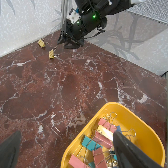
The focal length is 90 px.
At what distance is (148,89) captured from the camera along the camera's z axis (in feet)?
1.625

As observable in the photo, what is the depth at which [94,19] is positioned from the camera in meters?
0.303

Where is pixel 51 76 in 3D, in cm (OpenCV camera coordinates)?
(-14.3, -3.3, 39.4)

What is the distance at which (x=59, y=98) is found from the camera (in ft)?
1.117

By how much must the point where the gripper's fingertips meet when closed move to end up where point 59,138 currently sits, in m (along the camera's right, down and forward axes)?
(-0.054, 0.098, 0.173)

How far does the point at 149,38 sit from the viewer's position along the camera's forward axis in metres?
0.578

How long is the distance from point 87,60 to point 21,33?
38.8 cm

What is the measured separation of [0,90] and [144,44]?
740mm

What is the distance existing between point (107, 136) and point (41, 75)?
316mm

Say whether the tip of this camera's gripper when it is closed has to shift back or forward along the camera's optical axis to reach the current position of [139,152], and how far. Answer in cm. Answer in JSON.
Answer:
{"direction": "back", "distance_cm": 2.0}

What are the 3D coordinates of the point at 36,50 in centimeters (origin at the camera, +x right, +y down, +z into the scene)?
(-25.7, -16.8, 46.9)

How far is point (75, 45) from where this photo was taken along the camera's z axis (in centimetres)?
39.3

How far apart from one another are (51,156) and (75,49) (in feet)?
1.607

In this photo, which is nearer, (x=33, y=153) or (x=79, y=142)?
(x=33, y=153)

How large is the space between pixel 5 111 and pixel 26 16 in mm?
461

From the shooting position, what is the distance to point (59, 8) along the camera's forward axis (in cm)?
63.1

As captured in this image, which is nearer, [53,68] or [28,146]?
[28,146]

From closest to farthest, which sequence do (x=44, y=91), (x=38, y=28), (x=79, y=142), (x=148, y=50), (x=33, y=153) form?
(x=33, y=153)
(x=79, y=142)
(x=44, y=91)
(x=38, y=28)
(x=148, y=50)

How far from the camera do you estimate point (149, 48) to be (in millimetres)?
604

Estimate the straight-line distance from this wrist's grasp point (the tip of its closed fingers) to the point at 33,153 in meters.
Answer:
0.212

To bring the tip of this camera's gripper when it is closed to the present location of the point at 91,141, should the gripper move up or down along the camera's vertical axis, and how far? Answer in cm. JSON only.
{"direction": "down", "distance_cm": 9.7}

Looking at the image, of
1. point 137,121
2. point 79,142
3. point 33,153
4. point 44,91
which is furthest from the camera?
point 44,91

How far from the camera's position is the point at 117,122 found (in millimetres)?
346

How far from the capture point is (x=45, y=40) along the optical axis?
54.9 cm

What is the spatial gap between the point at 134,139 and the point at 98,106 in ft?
0.450

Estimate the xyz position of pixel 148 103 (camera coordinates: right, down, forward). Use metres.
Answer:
(0.253, 0.075, 0.443)

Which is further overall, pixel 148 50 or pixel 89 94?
pixel 148 50
